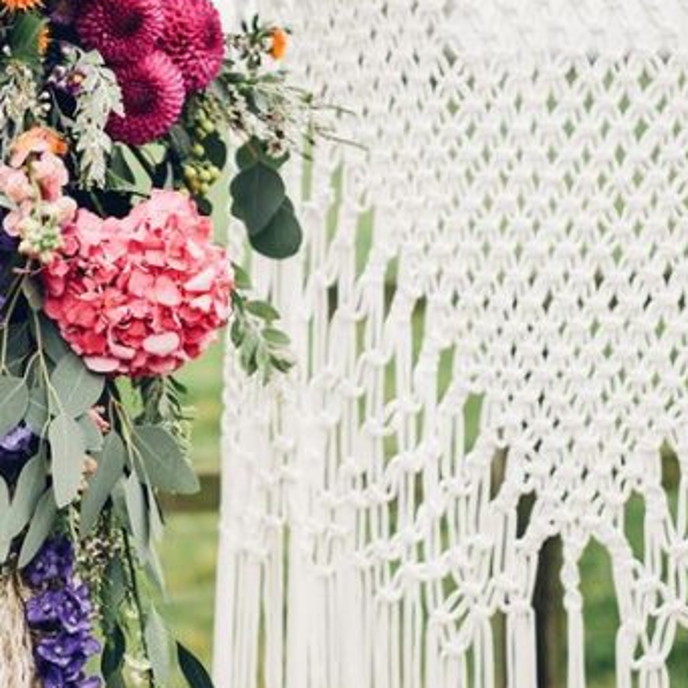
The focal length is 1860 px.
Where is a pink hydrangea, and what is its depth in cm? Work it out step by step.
Location: (140, 287)
Edges: (57, 323), (222, 251)
Span in pixels = √((222 − 57)² + (323 − 251)²) = 180 px
Real span ≈ 15.1 cm
Distance from the camera = focal length × real span ÷ span in pixels = 1860 × 15.1 ÷ 180 = 156.0 cm
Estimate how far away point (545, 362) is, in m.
1.954
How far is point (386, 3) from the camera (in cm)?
195.9
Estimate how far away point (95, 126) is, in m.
1.583
